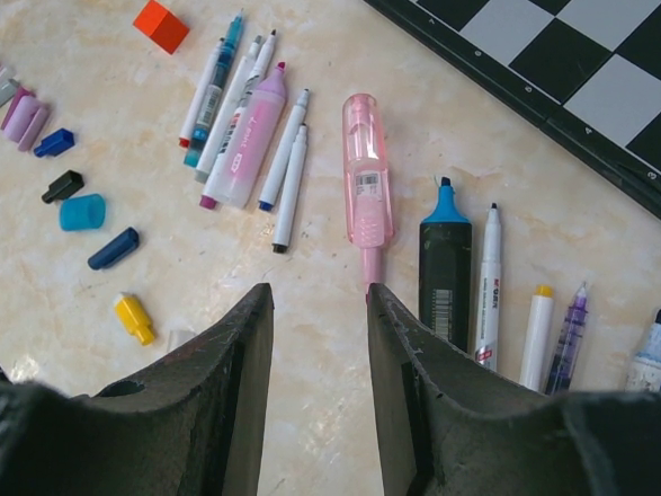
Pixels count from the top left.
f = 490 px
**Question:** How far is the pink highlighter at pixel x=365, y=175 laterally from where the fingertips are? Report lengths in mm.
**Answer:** Estimate: 22 millimeters right.

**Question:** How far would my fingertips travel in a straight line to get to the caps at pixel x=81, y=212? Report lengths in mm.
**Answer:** My estimate: 277 millimeters.

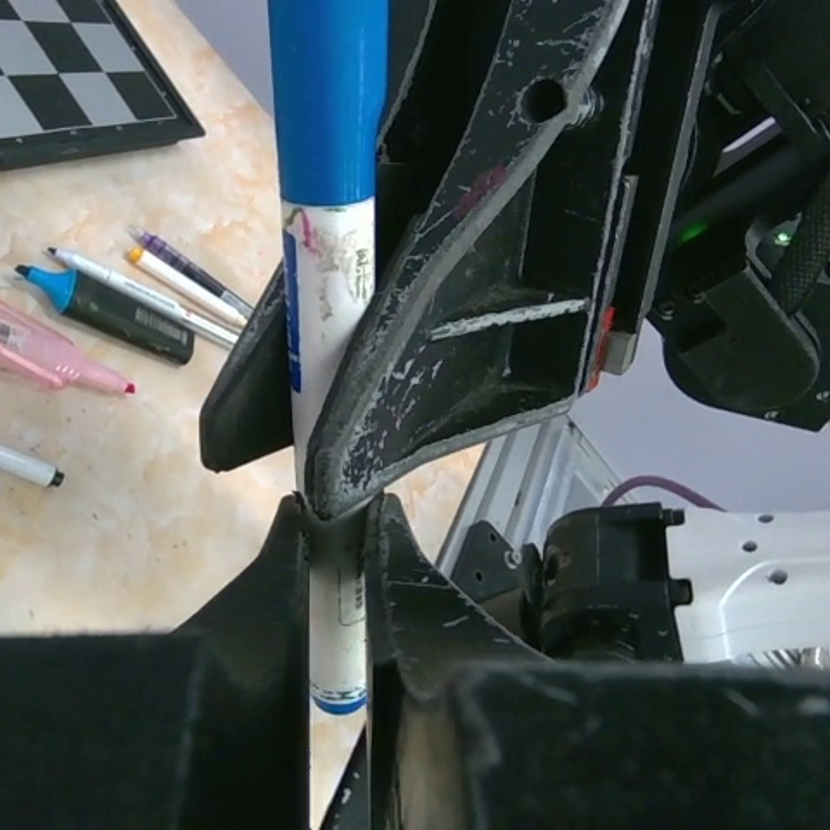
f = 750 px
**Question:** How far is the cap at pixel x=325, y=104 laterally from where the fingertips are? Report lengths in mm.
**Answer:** Estimate: 3 millimeters left.

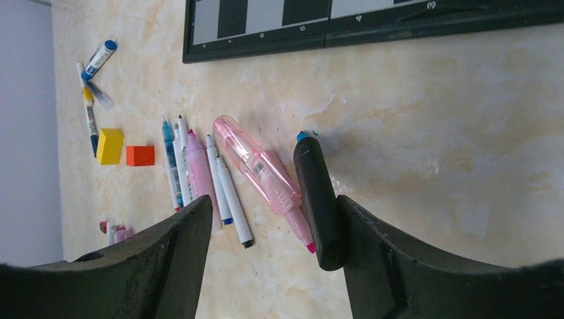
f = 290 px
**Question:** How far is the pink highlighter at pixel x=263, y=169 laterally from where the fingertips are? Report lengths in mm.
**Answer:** Estimate: 10 millimeters left.

